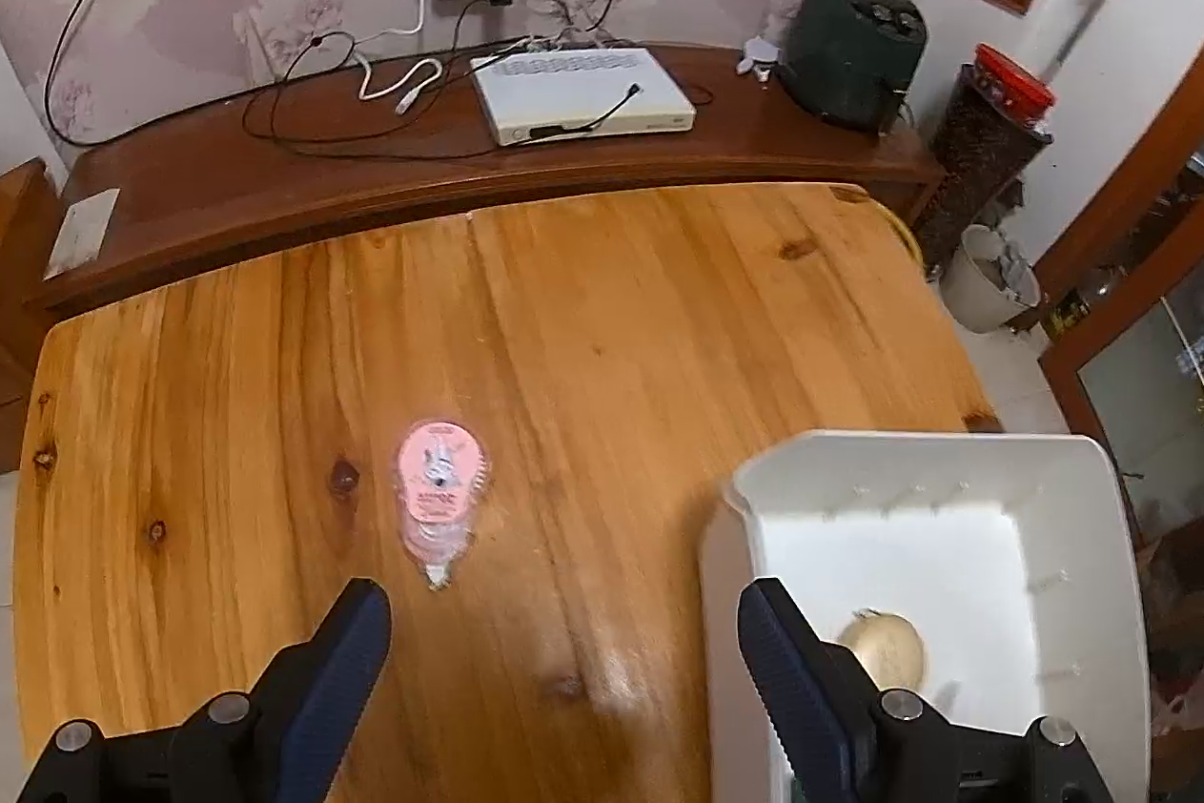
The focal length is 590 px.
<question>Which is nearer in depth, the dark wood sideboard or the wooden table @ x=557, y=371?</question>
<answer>the wooden table</answer>
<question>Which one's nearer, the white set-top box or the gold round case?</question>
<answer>the gold round case</answer>
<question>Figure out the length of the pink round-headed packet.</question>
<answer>6.7 centimeters</answer>
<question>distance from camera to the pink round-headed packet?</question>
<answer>26.1 centimeters</answer>
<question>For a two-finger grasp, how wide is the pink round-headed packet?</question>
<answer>3.7 centimeters</answer>
